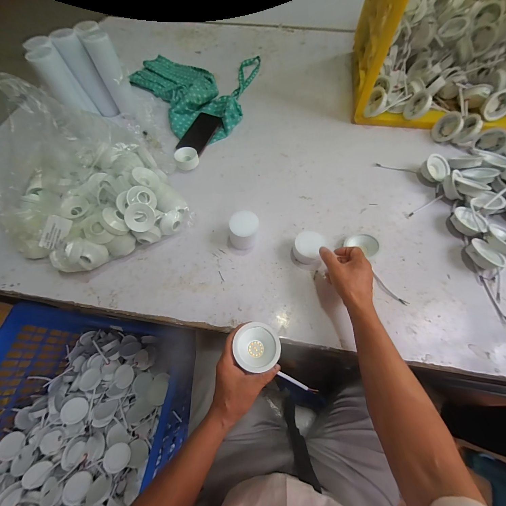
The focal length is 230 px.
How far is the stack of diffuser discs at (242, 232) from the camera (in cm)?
49.6
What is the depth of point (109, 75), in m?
0.61
